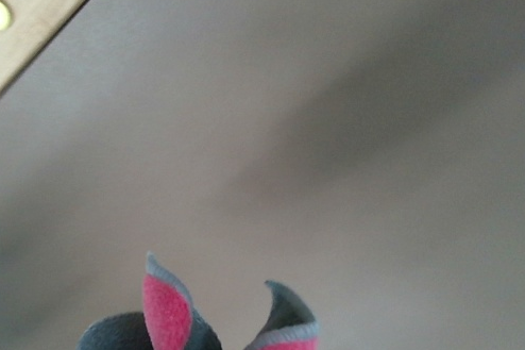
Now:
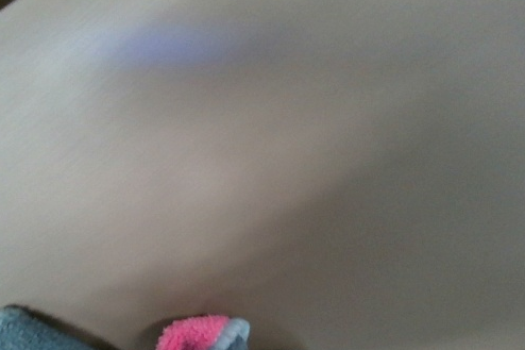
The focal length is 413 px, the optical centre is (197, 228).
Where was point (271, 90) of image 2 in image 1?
[169, 27]
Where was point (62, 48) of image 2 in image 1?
[95, 28]
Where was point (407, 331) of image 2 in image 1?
[251, 113]
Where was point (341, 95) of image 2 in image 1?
[194, 22]
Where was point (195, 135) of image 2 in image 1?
[147, 49]
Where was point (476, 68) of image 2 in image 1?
[239, 1]
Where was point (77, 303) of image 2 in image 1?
[119, 128]
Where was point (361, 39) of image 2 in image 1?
[195, 1]
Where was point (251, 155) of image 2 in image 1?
[169, 52]
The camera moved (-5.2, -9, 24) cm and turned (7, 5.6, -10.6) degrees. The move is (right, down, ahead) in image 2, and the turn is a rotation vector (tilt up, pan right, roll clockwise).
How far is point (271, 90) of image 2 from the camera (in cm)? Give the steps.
Match in image 1: (169, 27)
Lens distortion: small
With the camera's turn undone = (169, 27) rotated by (-7, -5.6, 10.6) degrees = (162, 80)
Disparity in x = 162 - 271 = -109 px
Pixels from centre = 162 - 197 = -35 px
Depth = (focal length * move right - pixels from centre * move ahead) / disparity = (413 * (-5.2) - (-35) * 24) / (-109) = (-2147.6 - (-840)) / (-109) = -1307.6 / (-109) = 12.0 cm
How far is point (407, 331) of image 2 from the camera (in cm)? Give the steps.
Match in image 1: (251, 113)
Lens distortion: small
With the camera's turn undone = (251, 113) rotated by (-7, -5.6, 10.6) degrees = (225, 174)
Disparity in x = 225 - 407 = -182 px
Pixels from centre = 225 - 197 = 28 px
Depth = (focal length * move right - pixels from centre * move ahead) / disparity = (413 * (-5.2) - 28 * 24) / (-182) = (-2147.6 - 672) / (-182) = -2819.6 / (-182) = 15.5 cm
